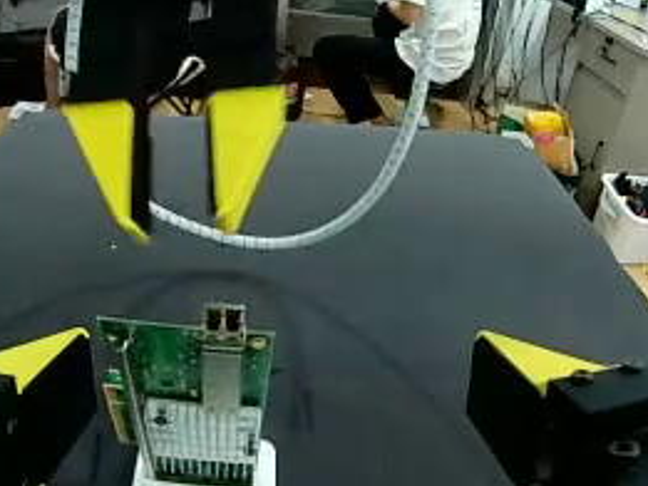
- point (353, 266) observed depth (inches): 17.6
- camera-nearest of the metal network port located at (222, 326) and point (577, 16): metal network port located at (222, 326)
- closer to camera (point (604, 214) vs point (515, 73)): point (604, 214)
